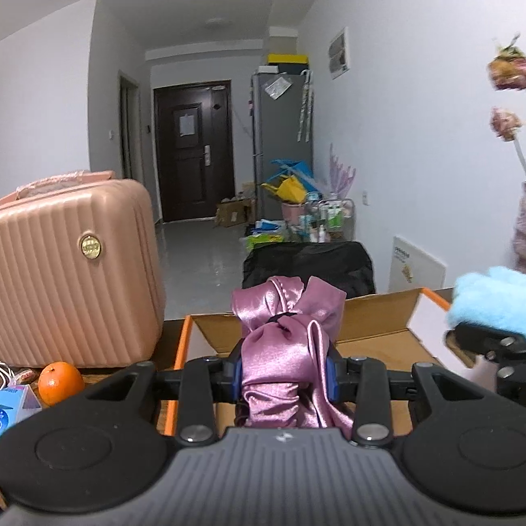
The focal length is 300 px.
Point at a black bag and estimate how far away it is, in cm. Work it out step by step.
Position in the image: (344, 265)
Edges: (243, 270), (372, 270)
Size in the image = 372 - 243 = 129 px
True size: about 48.8 cm
Depth = focal length * true size / size in the image = 300 * 48.8 / 129 = 113.5 cm
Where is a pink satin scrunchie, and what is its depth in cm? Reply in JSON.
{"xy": [283, 355], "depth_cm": 11.6}
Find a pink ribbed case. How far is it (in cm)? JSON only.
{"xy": [45, 302], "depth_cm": 27.6}
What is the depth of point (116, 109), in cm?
245.6
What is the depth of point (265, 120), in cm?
254.7
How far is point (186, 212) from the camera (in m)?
4.415
